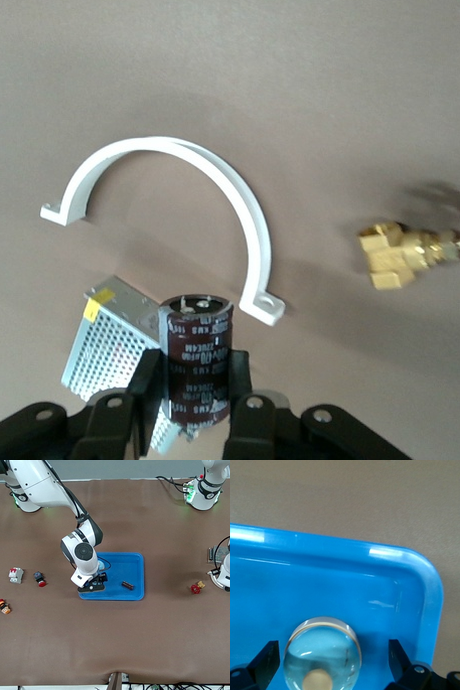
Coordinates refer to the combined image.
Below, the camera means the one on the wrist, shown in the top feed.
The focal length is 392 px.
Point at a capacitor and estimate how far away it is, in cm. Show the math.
Pixel: (198, 355)
Edge pixels: (192, 430), (196, 295)
Apparent span = √((196 − 192)² + (430 − 295)²) = 135 px
Actual span ≈ 5.2 cm
Depth = focal length × actual span / apparent span = 392 × 5.2 / 135 = 15.1 cm
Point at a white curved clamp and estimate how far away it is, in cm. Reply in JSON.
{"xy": [231, 185], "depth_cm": 24.2}
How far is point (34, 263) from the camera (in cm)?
35.5
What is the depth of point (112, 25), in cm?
26.2
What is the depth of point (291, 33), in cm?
22.6
